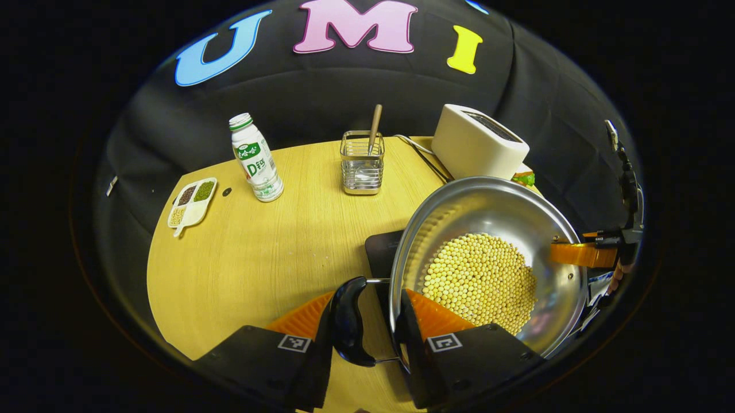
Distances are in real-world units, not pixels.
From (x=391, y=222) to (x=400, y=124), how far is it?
0.48m

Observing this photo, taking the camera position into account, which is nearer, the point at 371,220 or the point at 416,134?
the point at 371,220

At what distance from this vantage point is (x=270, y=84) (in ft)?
1.17

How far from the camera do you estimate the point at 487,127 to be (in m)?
0.30

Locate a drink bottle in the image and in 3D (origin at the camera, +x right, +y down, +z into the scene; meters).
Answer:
(255, 158), at (-0.189, -0.099, 0.258)

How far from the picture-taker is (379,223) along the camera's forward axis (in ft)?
1.03

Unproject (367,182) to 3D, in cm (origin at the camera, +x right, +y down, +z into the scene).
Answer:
(0.1, -5.7, 32.9)

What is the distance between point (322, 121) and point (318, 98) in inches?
3.78

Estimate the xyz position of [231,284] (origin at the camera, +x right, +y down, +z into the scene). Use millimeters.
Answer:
(-227, 142, 220)

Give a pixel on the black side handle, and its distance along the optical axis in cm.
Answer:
[348,327], 9.1 cm

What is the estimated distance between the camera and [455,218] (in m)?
0.20

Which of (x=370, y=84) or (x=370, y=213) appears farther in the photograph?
(x=370, y=84)

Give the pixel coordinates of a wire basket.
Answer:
(362,163)

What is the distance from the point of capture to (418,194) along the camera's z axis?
1.189 feet

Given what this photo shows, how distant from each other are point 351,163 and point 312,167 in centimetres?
15.7

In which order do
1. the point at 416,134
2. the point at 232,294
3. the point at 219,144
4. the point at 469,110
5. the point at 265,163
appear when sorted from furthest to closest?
the point at 416,134 > the point at 219,144 > the point at 469,110 > the point at 265,163 > the point at 232,294

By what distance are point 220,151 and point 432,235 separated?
672mm

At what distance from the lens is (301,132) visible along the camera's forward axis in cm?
53.9

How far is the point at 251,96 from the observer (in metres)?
0.36

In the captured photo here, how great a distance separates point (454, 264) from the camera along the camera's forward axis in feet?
0.62
